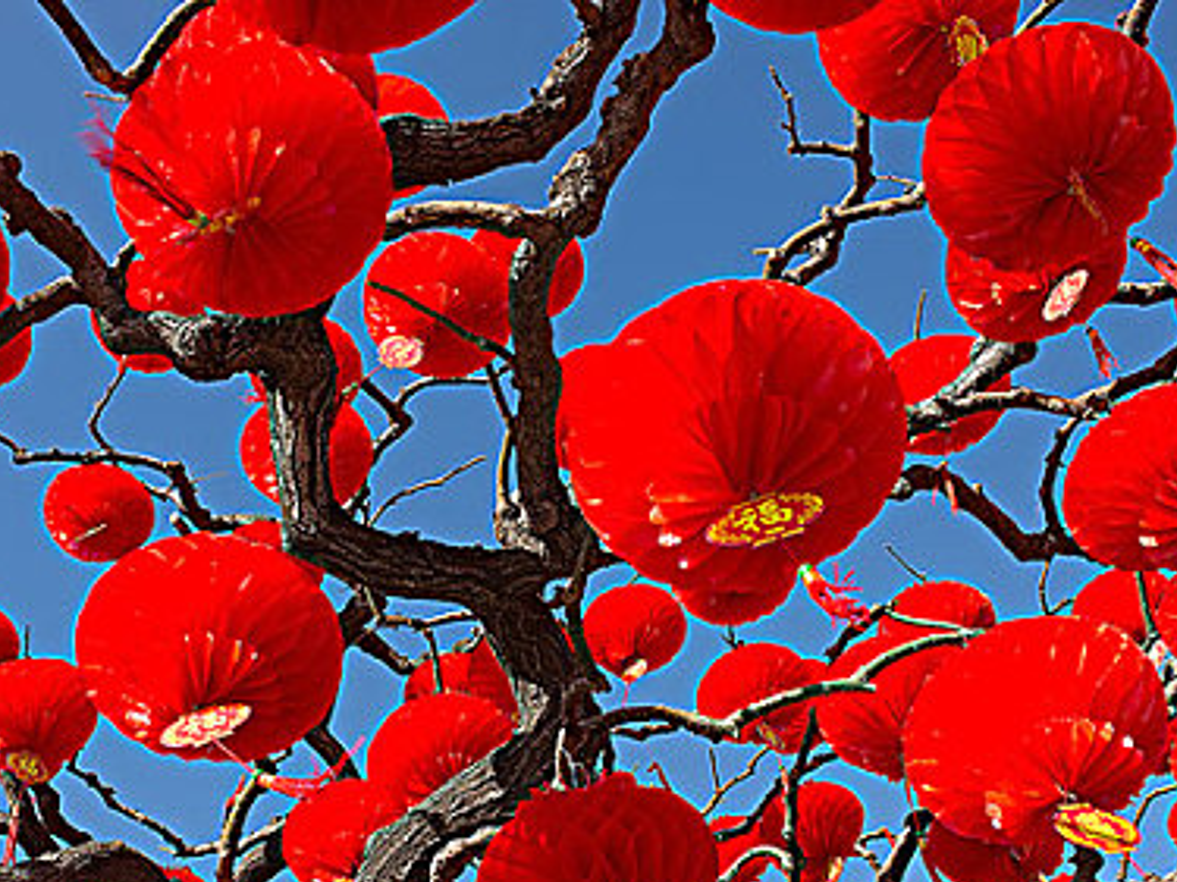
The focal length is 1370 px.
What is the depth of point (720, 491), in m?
1.305
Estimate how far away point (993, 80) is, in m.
1.649
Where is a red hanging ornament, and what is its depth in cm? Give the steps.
Pixel: (211, 648)
Opposite edges: (80, 623), (340, 673)
Size in the image = √((340 − 80)² + (673 − 623)²) = 265 px
Physical size ≈ 32.8 cm
Distance = focal length × physical size ÷ size in the image = 1370 × 32.8 ÷ 265 = 169.6 cm
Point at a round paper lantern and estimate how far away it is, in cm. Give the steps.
Pixel: (732, 441)
Opposite edges: (585, 513), (886, 365)
Size in the image = √((886 − 585)² + (513 − 365)²) = 335 px
Physical size ≈ 32.2 cm
Distance = focal length × physical size ÷ size in the image = 1370 × 32.2 ÷ 335 = 131.7 cm
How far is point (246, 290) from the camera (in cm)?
145.7
